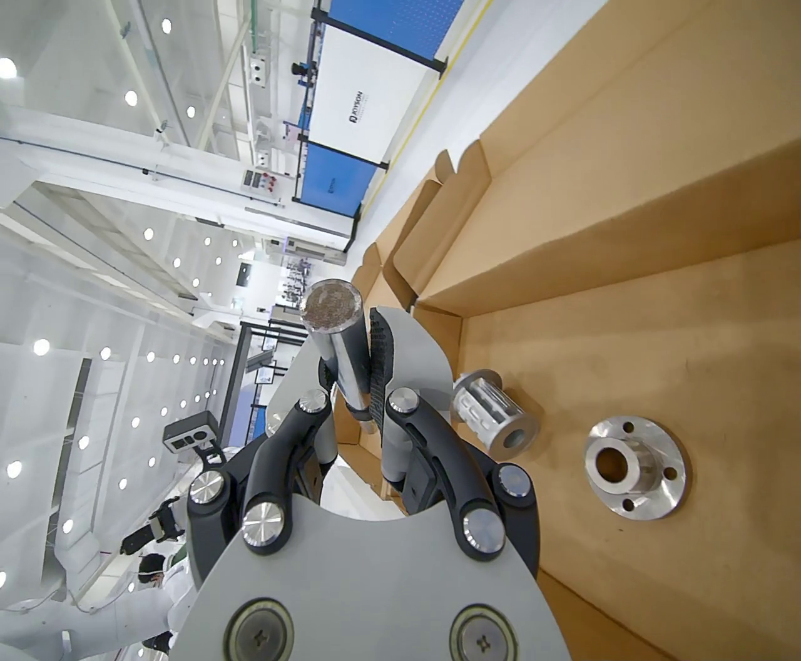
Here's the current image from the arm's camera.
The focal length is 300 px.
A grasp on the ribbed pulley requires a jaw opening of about 4 centimetres.
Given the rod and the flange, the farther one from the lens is the flange.
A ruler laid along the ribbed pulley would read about 8 centimetres.
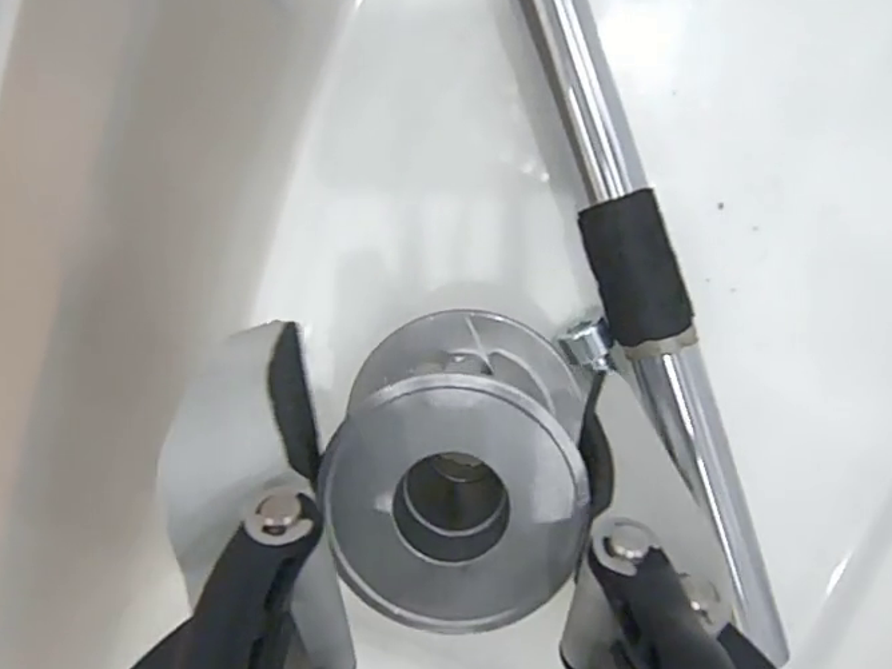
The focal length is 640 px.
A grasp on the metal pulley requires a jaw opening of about 4 centimetres.
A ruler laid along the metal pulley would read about 6 centimetres.
